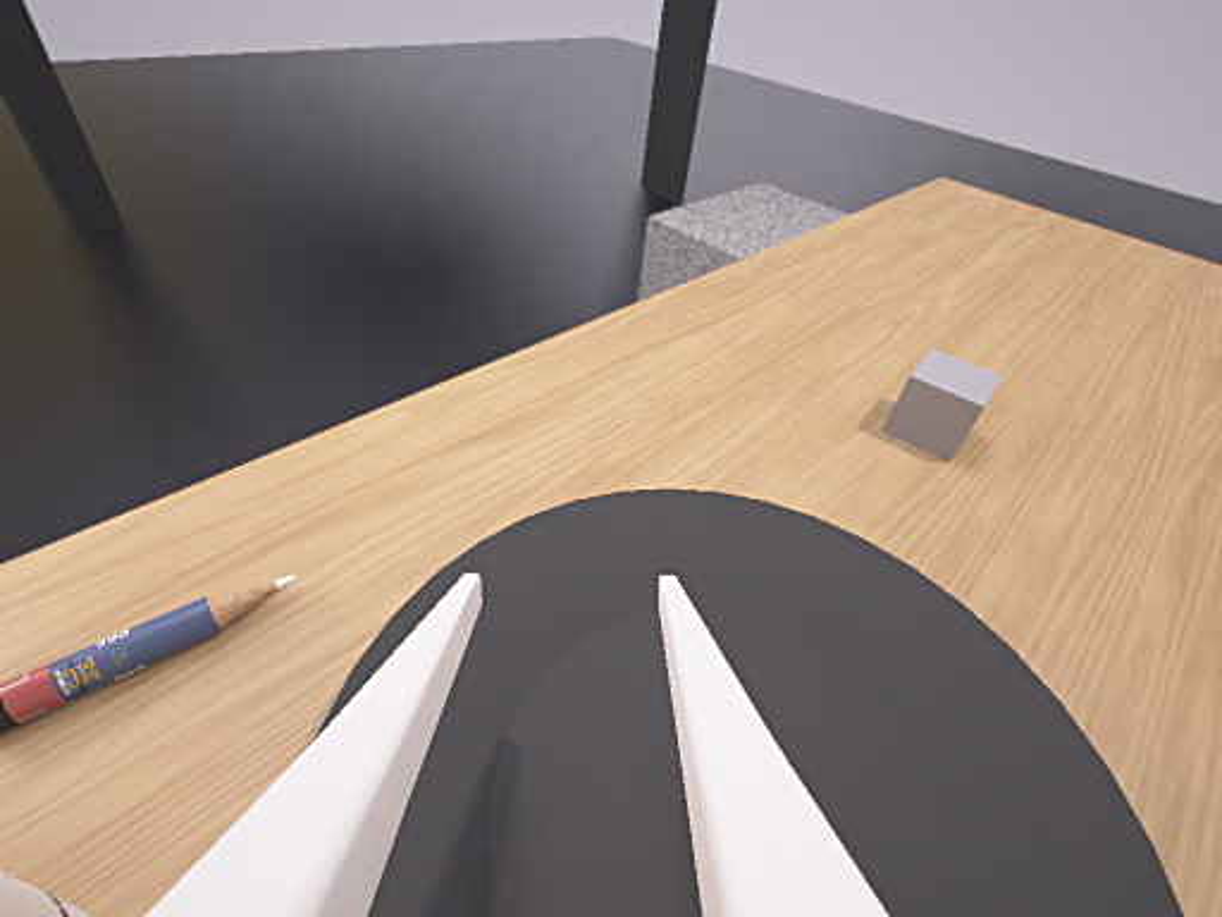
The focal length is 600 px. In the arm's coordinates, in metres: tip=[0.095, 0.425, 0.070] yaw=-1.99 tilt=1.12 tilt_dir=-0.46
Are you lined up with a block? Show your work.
Block: pixel (941, 404)
Going straight down, the gripper lands at: (560, 710)
Error right in the image ≈ 0.192 m
Error up in the image ≈ 0.161 m
Image right, in the arm's axes = (cos(yaw), sin(yaw)) = (cos(-1.99), sin(-1.99)) = (-0.407, -0.913)
Image up, in the arm's axes = (-sin(yaw), cos(yaw)) = (0.913, -0.407)
Move = error right × image right + error up × image up = 0.192 × (-0.407, -0.913) + 0.161 × (0.913, -0.407) = (0.069, -0.241) m
New position = tip + move = (0.095, 0.425) + (0.069, -0.241) = (0.164, 0.184) m
Length of the move = √(0.069² + (-0.241)²) = 0.251 m
Lined up (within 0.02 m)? 0.251 ≥ 0.02, so no
